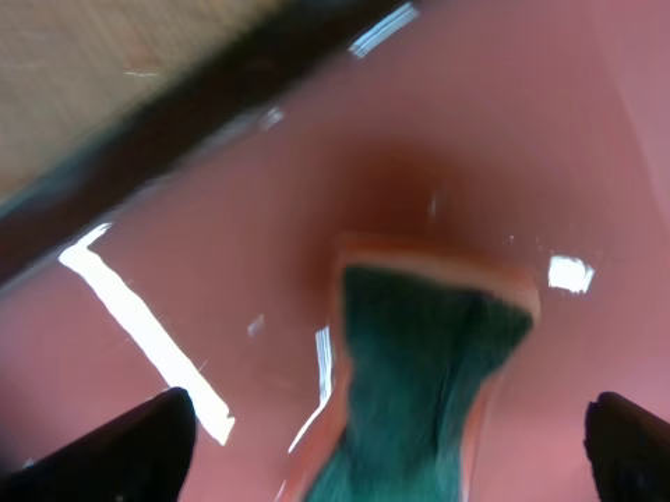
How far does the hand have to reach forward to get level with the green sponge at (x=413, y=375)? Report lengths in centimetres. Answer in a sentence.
Along where the gripper points, the separation between its tips and the green sponge at (x=413, y=375) is 1.2cm.
